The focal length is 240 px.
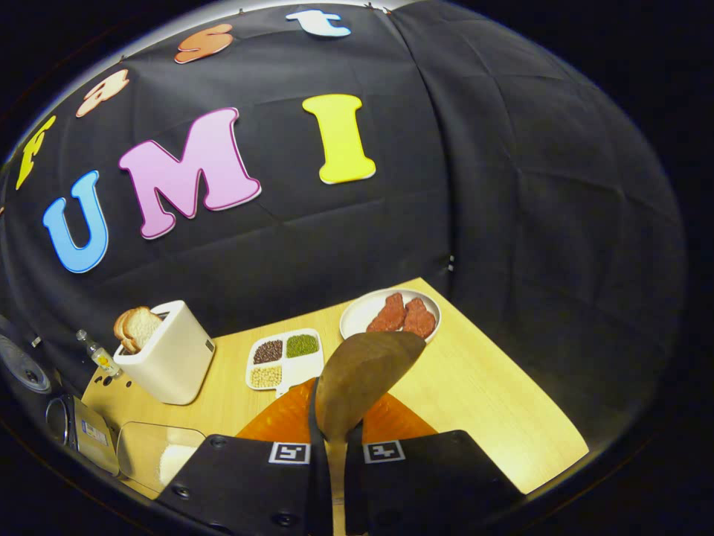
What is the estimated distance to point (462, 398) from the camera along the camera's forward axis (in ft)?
0.896

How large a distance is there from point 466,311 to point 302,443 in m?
0.905

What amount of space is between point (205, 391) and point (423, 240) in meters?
0.762

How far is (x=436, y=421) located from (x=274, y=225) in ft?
1.899

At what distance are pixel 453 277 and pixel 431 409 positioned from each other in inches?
26.06

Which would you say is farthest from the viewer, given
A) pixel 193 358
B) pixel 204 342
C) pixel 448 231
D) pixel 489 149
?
pixel 448 231

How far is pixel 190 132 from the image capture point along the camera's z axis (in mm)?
391

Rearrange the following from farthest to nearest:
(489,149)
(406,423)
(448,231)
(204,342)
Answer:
(448,231)
(489,149)
(204,342)
(406,423)

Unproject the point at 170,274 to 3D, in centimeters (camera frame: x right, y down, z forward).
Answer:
(-49.8, 1.5, 49.8)

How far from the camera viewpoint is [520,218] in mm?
566

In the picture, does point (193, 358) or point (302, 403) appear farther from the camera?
point (193, 358)

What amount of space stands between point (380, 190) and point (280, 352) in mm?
534

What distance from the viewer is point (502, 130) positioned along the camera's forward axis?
1.575 ft

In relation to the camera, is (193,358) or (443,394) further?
(193,358)

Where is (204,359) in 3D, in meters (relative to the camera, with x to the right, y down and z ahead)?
(-0.325, 0.224, 0.402)

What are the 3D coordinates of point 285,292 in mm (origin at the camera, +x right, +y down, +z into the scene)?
(-198, 79, 644)

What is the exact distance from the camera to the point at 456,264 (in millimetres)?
823

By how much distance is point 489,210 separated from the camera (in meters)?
0.641

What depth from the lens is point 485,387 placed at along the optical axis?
0.278 m

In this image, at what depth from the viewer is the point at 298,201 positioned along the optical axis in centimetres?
57.0

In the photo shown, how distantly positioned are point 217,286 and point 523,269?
896 mm

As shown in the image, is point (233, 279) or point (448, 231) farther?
point (448, 231)

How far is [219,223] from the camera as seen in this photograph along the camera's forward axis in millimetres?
512
